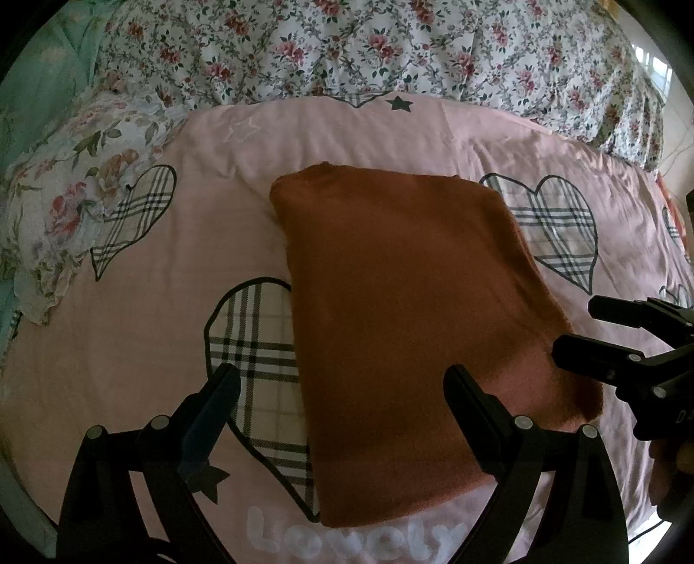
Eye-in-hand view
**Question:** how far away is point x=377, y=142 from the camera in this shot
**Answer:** 0.307 meters

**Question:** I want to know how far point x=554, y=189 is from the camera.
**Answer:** 0.278 meters

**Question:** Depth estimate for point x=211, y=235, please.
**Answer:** 0.261 meters

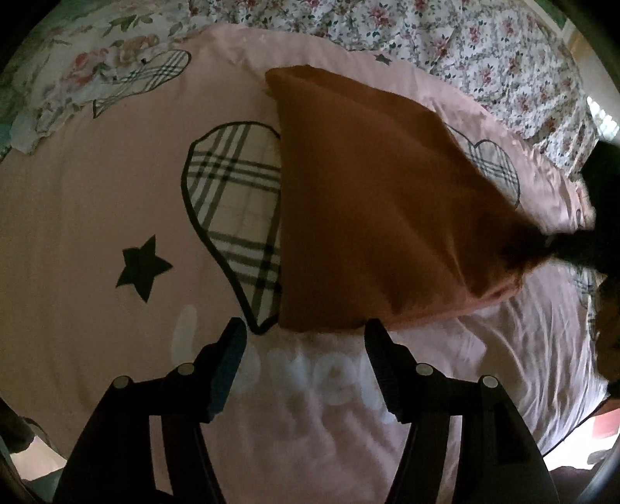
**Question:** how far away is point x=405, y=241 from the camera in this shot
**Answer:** 0.150 meters

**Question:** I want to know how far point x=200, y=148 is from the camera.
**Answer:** 0.191 meters

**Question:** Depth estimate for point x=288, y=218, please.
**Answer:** 0.156 meters

